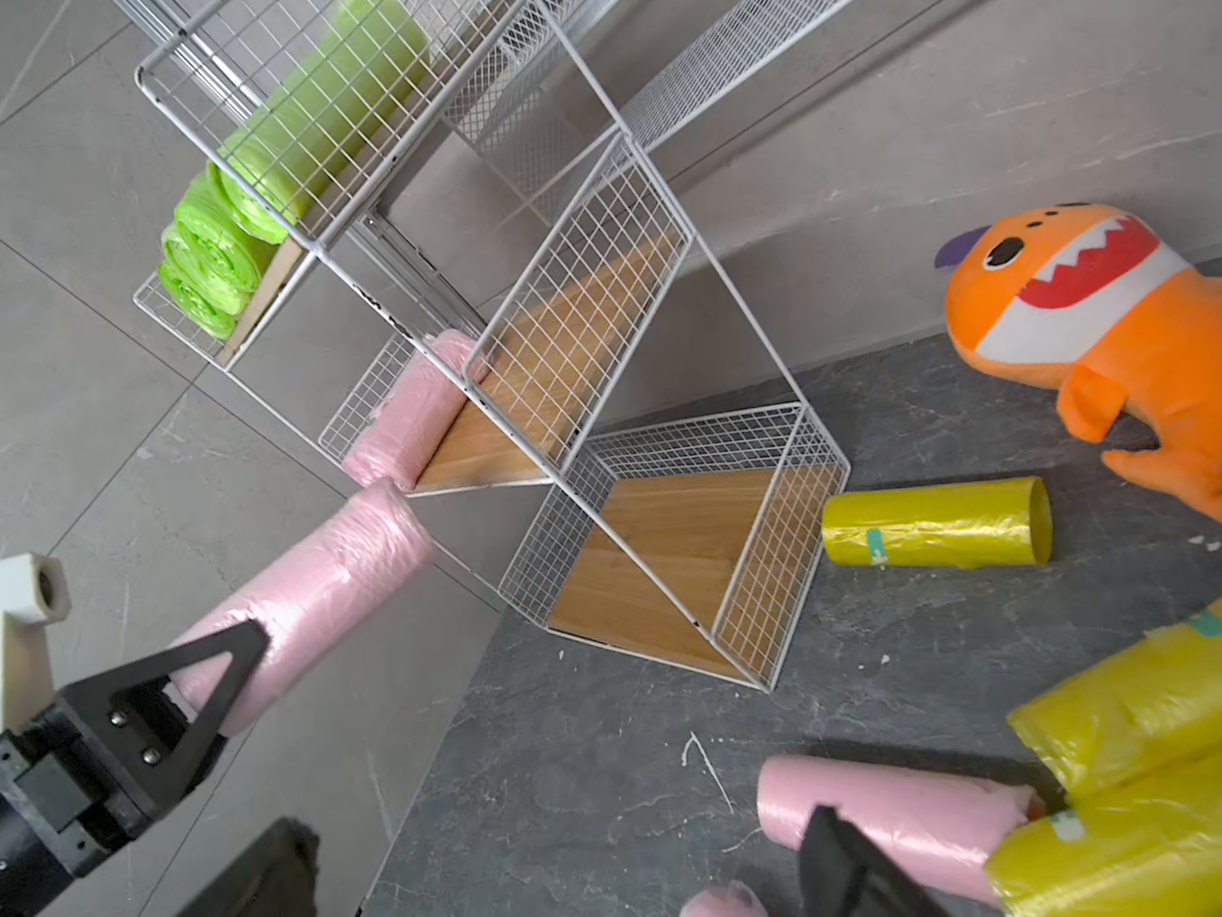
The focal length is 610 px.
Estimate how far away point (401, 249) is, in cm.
79.7
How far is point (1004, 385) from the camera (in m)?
0.46
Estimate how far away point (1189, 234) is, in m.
0.42
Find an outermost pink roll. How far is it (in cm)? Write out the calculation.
Position in the image: (328, 582)
Endpoints: (271, 564), (336, 643)
Apparent size = √((336 − 271)² + (643 − 564)²) = 102 px
True size ≈ 5.0 cm
Depth = focal length × true size ÷ apparent size = 610 × 5.0 ÷ 102 = 29.9 cm
